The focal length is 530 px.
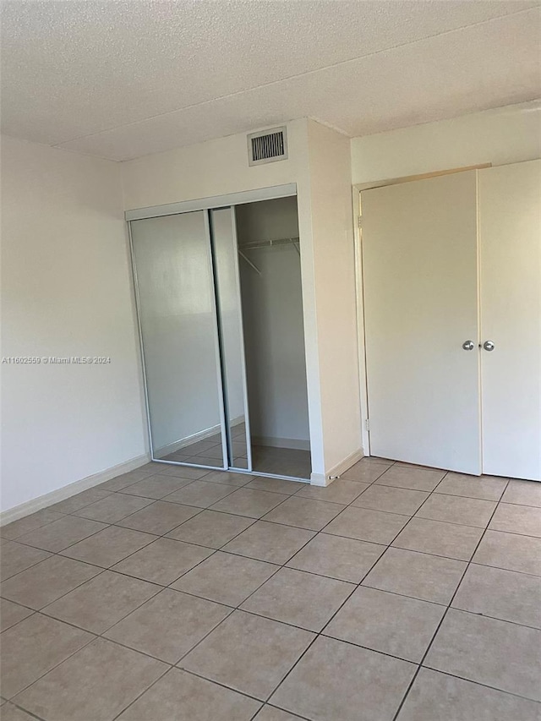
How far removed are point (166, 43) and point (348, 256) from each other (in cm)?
219

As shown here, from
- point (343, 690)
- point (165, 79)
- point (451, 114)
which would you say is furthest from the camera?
point (451, 114)

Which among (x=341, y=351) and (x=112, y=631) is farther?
(x=341, y=351)

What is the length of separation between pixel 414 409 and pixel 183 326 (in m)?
1.99

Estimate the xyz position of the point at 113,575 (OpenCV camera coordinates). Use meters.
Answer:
(-0.83, 1.14, 2.84)

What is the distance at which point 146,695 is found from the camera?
1964 mm

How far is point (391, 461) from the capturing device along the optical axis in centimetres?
433

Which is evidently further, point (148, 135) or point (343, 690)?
point (148, 135)

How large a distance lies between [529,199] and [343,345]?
5.26 feet

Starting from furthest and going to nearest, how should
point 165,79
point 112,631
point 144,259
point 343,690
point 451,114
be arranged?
point 144,259, point 451,114, point 165,79, point 112,631, point 343,690

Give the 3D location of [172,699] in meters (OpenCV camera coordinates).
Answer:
(-0.36, 1.23, 1.93)

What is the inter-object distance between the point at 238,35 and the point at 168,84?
0.65 meters

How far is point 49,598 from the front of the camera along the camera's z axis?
265cm

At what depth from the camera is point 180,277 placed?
14.4 feet

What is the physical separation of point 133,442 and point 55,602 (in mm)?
2033

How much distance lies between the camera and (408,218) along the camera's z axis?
394 centimetres

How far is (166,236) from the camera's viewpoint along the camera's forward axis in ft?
14.4

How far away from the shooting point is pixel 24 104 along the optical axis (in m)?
3.05

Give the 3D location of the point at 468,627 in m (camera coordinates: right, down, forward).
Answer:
(0.83, 1.11, 2.22)

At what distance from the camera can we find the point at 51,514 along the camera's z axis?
372 cm

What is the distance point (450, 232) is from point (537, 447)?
161 centimetres

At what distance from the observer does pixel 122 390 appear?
14.7 feet

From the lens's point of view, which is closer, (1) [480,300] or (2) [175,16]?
(2) [175,16]
